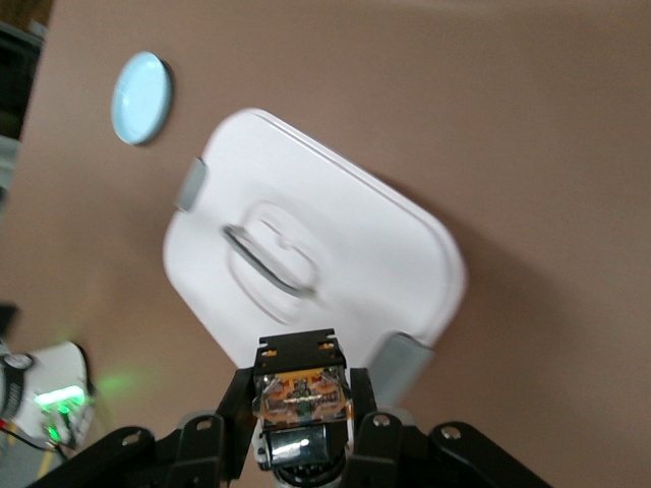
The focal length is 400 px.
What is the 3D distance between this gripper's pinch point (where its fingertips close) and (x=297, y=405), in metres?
0.02

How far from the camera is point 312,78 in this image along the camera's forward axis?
0.58 metres

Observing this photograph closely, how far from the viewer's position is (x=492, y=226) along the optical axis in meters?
0.43

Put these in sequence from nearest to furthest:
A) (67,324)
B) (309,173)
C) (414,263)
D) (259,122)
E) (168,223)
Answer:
(414,263)
(309,173)
(259,122)
(168,223)
(67,324)

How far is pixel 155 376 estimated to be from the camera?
0.74 m

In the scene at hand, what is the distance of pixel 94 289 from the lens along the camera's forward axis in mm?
888

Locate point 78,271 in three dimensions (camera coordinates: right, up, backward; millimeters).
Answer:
(-595, -63, -933)

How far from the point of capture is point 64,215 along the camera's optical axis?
99.3 cm

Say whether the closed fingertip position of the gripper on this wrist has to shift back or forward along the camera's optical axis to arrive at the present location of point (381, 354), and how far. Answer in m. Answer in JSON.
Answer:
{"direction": "forward", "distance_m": 0.156}

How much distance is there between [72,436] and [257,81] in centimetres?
85.9

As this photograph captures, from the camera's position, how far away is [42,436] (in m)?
0.85

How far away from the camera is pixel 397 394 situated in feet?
1.04

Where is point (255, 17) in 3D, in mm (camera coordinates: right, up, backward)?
(-121, 384, -658)

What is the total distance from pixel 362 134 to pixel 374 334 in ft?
0.98

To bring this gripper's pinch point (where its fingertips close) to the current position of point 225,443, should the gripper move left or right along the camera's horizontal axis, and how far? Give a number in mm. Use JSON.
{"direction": "left", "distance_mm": 19}

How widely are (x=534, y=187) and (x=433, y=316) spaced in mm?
206

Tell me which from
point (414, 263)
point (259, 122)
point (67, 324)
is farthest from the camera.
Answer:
point (67, 324)

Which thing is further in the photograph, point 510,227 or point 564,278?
point 510,227

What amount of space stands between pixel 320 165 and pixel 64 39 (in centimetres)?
111.2

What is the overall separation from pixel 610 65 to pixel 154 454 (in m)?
0.48

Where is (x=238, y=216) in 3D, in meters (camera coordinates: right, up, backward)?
(-0.096, 0.032, -0.423)

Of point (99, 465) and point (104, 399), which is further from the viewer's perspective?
point (104, 399)

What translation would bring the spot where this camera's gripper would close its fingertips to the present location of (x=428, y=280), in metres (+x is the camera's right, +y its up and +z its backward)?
(0.089, 0.033, -0.140)

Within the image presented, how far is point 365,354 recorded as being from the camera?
0.33 metres

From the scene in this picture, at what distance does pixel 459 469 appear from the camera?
0.315ft

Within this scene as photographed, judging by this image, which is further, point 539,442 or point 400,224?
point 539,442

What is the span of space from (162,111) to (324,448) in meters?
0.77
